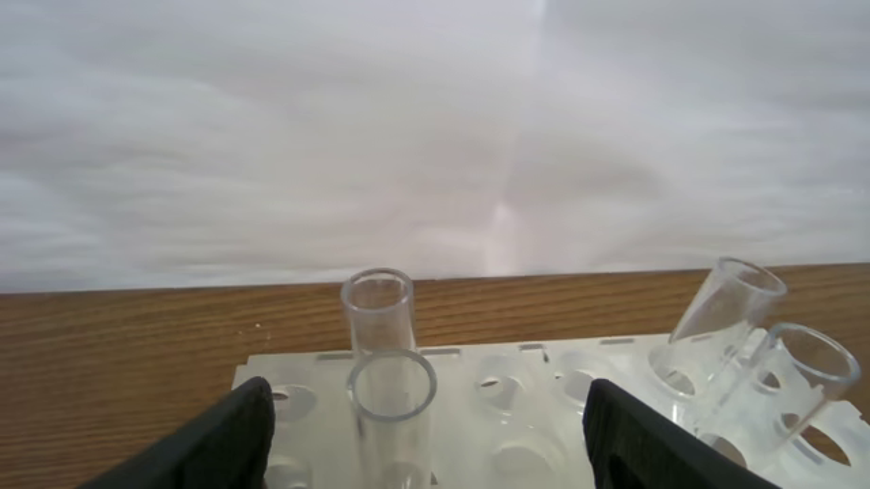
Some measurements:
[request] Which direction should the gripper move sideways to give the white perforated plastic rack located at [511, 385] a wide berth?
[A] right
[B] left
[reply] B
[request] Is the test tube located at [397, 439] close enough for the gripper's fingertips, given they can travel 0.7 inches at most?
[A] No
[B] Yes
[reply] A
